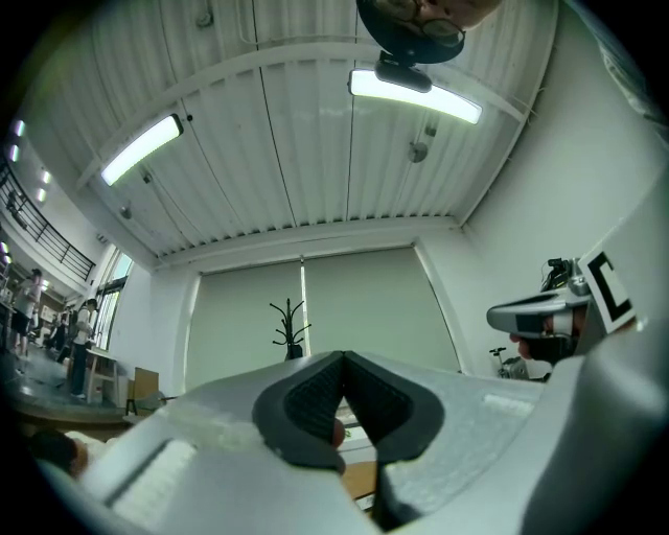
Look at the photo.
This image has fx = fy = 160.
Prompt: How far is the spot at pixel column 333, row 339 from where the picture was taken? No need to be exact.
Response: 65in, roughly.

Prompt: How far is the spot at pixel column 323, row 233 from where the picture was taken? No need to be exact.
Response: 80in, roughly.

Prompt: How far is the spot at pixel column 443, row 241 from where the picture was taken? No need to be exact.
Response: 82in, roughly.

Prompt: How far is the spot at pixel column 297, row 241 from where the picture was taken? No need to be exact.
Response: 81in, roughly.

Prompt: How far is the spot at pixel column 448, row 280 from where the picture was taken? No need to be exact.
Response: 70in, roughly.

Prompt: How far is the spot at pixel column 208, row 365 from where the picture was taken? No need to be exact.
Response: 56in, roughly.

